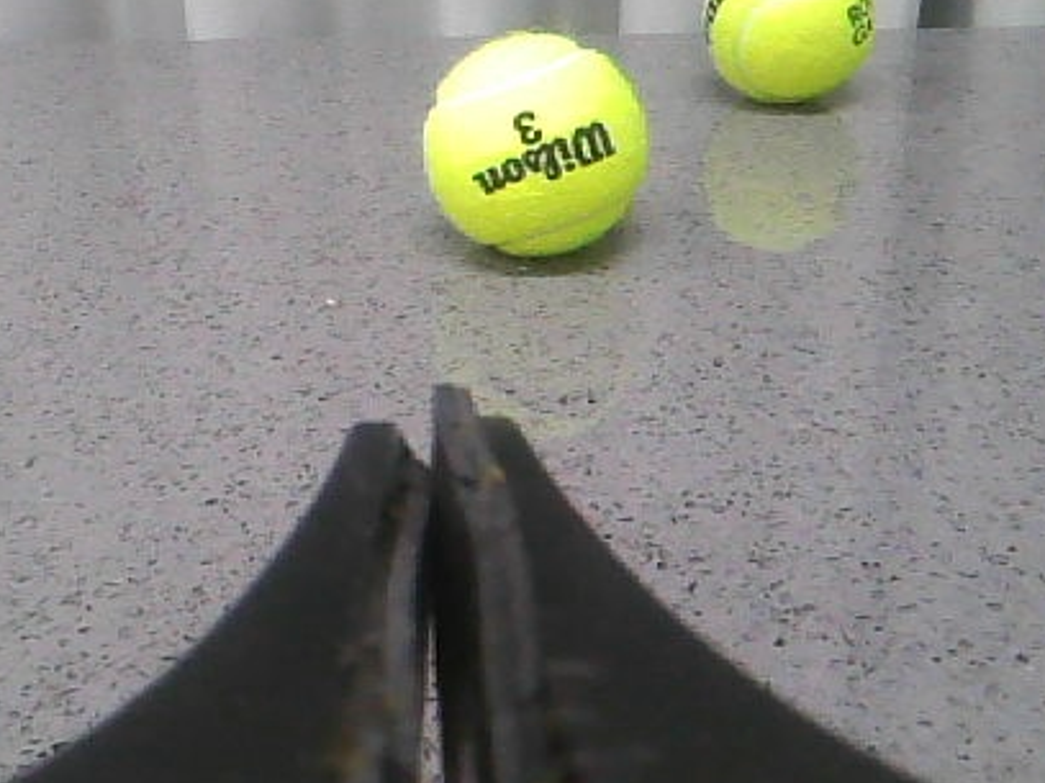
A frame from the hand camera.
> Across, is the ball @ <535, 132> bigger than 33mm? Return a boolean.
true
